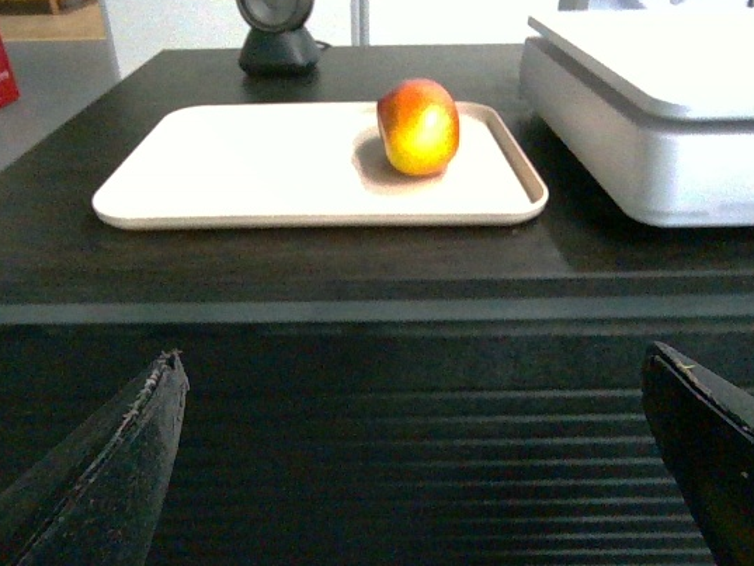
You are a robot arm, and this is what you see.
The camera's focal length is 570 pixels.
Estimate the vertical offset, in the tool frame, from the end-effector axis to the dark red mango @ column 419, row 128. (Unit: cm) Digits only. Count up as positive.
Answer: -6.4
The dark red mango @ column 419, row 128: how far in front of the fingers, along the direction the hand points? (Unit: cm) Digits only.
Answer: 30.4
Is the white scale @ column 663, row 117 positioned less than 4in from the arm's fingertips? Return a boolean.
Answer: false
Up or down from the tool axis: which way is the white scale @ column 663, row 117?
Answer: down
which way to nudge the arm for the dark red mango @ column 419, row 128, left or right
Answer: right
